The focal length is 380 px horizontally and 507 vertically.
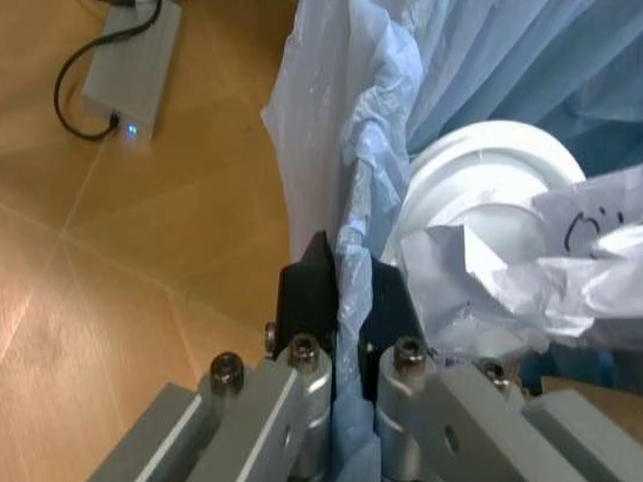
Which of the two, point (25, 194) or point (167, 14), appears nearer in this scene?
point (25, 194)

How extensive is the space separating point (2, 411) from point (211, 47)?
65.6cm

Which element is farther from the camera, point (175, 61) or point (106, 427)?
point (175, 61)

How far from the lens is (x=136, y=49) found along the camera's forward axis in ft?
2.426

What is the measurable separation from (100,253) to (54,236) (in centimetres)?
7.5

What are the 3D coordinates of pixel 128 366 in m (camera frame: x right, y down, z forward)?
(-0.337, 0.164, 0.639)

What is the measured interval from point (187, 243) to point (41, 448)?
1.121 ft

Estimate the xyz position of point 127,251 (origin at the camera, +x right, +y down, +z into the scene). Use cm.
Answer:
(-35.9, 1.5, 68.1)

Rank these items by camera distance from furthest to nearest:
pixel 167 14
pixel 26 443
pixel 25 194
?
1. pixel 167 14
2. pixel 25 194
3. pixel 26 443

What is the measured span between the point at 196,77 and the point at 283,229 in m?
0.315

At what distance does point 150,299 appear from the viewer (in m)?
0.681

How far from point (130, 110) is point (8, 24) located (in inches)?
9.44

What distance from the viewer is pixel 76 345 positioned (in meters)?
0.609

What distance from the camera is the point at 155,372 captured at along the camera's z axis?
2.156 ft

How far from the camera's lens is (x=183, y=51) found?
82.8 centimetres

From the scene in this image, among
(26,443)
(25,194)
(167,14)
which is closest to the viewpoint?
(26,443)

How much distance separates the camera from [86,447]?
58.2 centimetres

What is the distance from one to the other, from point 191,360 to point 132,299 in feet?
0.446

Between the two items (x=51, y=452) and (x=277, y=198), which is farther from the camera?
(x=277, y=198)

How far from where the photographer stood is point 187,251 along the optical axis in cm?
73.2

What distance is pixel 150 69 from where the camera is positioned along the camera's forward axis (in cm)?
74.5

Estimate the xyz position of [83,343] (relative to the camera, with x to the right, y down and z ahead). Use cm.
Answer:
(-40.1, 12.9, 61.5)

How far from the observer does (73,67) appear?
2.301 feet
